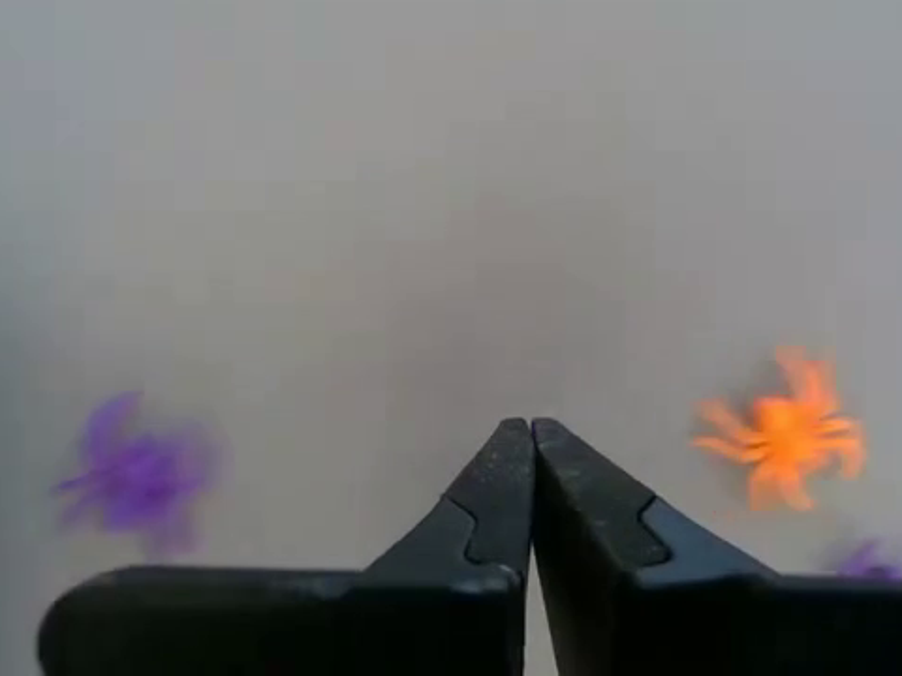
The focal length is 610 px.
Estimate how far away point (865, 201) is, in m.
0.114
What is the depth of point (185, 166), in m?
0.110
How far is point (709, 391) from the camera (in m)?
0.118
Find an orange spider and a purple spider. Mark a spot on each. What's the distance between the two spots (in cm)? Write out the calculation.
Orange spider: at (784, 436), depth ≈ 11.9 cm
Purple spider: at (136, 476), depth ≈ 11.6 cm
Offset in the image plane ≈ 12.6 cm
Depth offset = 11.9 − 11.6 = 0.3 cm
Total distance = √(offset in the image plane² + depth offset²) = √(12.6² + 0.3²) = 12.6 cm
